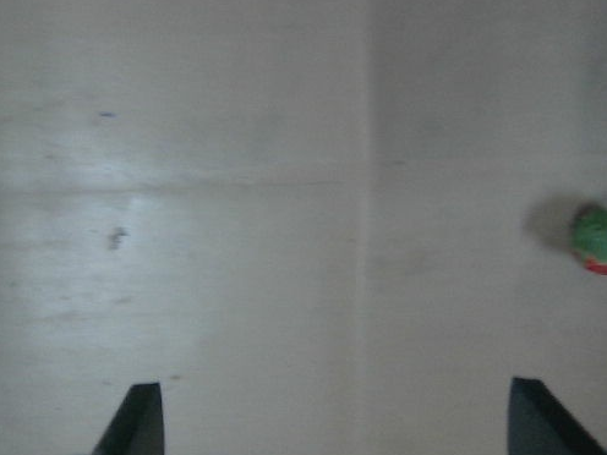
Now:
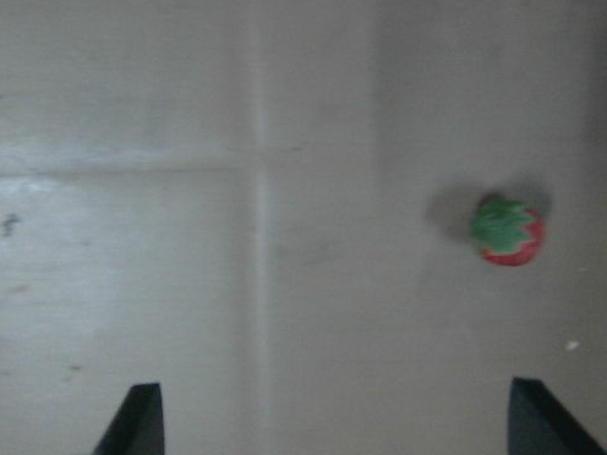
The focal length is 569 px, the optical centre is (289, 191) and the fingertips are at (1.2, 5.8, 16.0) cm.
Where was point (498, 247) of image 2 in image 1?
[604, 257]
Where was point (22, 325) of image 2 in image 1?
[125, 336]
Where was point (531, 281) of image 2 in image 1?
out of view
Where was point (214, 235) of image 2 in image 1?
[317, 246]
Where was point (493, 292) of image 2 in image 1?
[592, 301]
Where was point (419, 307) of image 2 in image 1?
[515, 316]
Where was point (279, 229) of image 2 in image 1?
[380, 240]
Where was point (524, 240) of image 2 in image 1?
out of view
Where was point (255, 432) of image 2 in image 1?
[349, 441]
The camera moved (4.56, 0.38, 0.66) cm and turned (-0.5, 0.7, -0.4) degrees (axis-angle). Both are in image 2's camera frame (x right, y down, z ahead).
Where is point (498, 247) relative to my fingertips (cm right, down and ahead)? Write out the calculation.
In image 1: (604, 257)
Lens distortion: small
Without the rotation = (604, 257) rotated by (0.5, -0.7, 0.4) degrees = (594, 254)
Disparity in x = 594 - 498 = 96 px
Pixels from centre = 594 - 289 = 305 px
Depth = (focal length * move right - pixels from centre * move ahead) / disparity = (569 * 4.56 - 305 * 0.66) / 96 = (2594.64 - 201.3) / 96 = 2393.34 / 96 = 24.9 cm
Right of the camera = (x - centre x) * depth / focal length = (498 - 289) * 24.9 / 569 = 9.1 cm
Down from the camera = (y - centre y) * depth / focal length = (247 - 191) * 24.9 / 569 = 2.5 cm
From the fingertips = (right, down, depth) - fingertips = (9.1, 2.5, 24.9) - (1.2, 5.8, 16.0) = (7.9, -3.3, 8.9) cm
If I closed now, would that point be between the fingertips? no
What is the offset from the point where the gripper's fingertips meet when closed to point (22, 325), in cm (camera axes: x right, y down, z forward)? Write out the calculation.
In image 1: (125, 336)
Lens distortion: small
Without the rotation = (125, 336) rotated by (0.5, -0.7, 0.4) degrees = (117, 330)
Disparity in x = 117 - 22 = 95 px
Pixels from centre = 117 - 289 = -172 px
Depth = (focal length * move right - pixels from centre * move ahead) / disparity = (569 * 4.56 - (-172) * 0.66) / 95 = (2594.64 - (-113.52)) / 95 = 2708.16 / 95 = 28.5 cm
Right of the camera = (x - centre x) * depth / focal length = (22 - 289) * 28.5 / 569 = -13.4 cm
Down from the camera = (y - centre y) * depth / focal length = (325 - 191) * 28.5 / 569 = 6.7 cm
From the fingertips = (right, down, depth) - fingertips = (-13.4, 6.7, 28.5) - (1.2, 5.8, 16.0) = (-14.6, 0.9, 12.5) cm
If I closed now, would that point be between the fingertips? no
